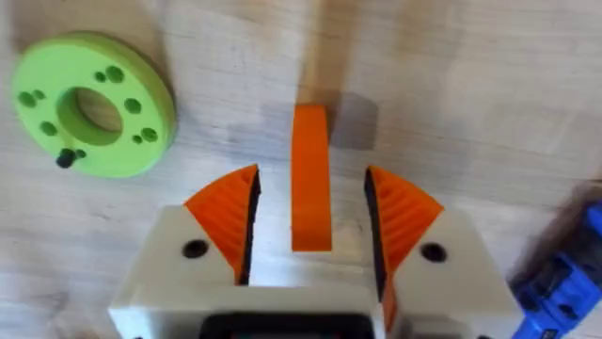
How far into the scene is point (x=122, y=146), counting from the camera? Report lengths in cm. Digits only. 21.6
How far into the scene is point (x=85, y=241), counting from the camera? Report lengths in cm. Digits only. 28.7
How far into the scene is point (x=65, y=308), counting from the camera? Report lengths in cm. Digits only. 33.4
How far into the scene is point (x=137, y=57), counting from the camera? Report lengths in cm. Digits only. 20.0
